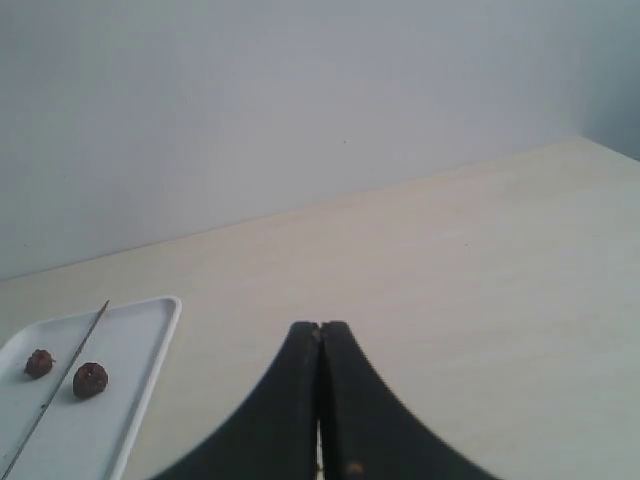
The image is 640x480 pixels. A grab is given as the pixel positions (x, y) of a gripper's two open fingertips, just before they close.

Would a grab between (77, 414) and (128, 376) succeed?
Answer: No

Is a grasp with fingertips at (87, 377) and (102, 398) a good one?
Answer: Yes

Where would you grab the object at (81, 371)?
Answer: [[63, 405], [120, 371]]

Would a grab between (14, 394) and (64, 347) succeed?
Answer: Yes

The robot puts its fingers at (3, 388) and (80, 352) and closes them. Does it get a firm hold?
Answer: Yes

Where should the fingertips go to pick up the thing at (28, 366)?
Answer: [[27, 384], [57, 355]]

